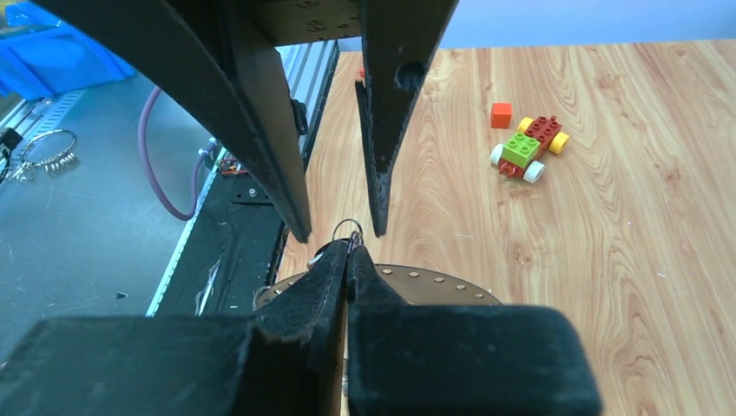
For this image, determine the depth of the toy brick car seen at x=525, y=147. (in m)
0.440

Between point x=102, y=196 and point x=600, y=240, which is nearer the lens?
point x=600, y=240

What's the distance from my viewpoint to the small red brick seen at x=501, y=114? (in m)
0.515

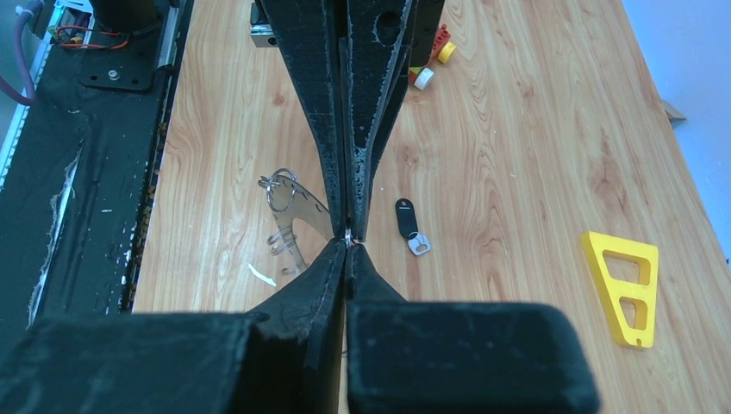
For this image, determine the depth of the black-headed key seen at x=405, y=218. (in m)
0.410

Between point x=393, y=64 and point x=520, y=175, which is nearer the lens?
point x=393, y=64

What's the distance from my viewpoint to point x=46, y=38? (in m)
0.408

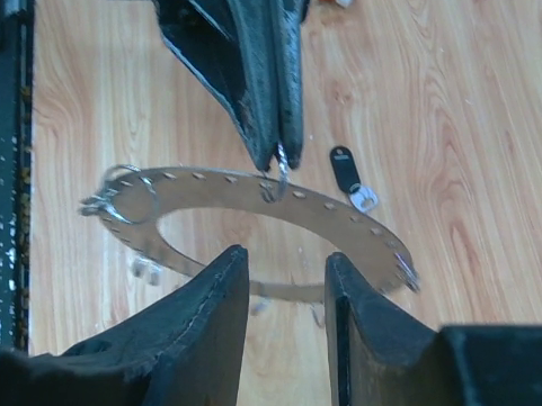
For this image, determine the depth of point x=227, y=91. (in m)
0.162

Between point x=281, y=367 and point x=409, y=3, which is nearer the lens?
point x=281, y=367

What's the distance from my viewpoint to the keys seen at x=347, y=170? (in m)
0.434

